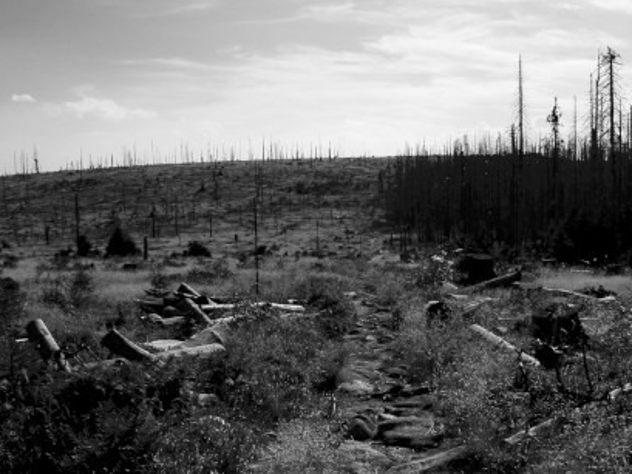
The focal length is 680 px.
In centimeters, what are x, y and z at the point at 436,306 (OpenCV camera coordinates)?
(228, 131, 1276)

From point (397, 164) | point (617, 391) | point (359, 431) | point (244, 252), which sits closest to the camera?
point (617, 391)

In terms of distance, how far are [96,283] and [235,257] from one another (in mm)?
16770

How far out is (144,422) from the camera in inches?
212

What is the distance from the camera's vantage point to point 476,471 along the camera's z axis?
19.8 feet

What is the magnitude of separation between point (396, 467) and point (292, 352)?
4014 millimetres

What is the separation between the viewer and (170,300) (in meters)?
15.3

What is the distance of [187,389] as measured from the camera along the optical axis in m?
6.65

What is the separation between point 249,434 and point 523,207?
40829 mm

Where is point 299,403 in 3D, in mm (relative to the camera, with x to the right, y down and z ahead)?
(-197, 1979, 8089)

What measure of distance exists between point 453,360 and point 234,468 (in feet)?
15.8

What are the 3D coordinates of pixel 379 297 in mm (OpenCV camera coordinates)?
(1650, 1567, 17638)

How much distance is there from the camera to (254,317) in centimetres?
1245

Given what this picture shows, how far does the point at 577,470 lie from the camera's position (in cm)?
513

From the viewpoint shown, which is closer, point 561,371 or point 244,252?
point 561,371

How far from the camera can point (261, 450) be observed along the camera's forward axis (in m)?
6.40

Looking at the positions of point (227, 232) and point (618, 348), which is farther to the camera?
point (227, 232)

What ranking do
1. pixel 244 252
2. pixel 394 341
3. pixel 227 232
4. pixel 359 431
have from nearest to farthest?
pixel 359 431
pixel 394 341
pixel 244 252
pixel 227 232

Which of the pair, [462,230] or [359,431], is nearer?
[359,431]

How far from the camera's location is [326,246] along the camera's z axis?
46.0m

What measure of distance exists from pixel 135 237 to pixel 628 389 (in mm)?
55585

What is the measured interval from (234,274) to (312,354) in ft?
48.3

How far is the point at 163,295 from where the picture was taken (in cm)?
1633
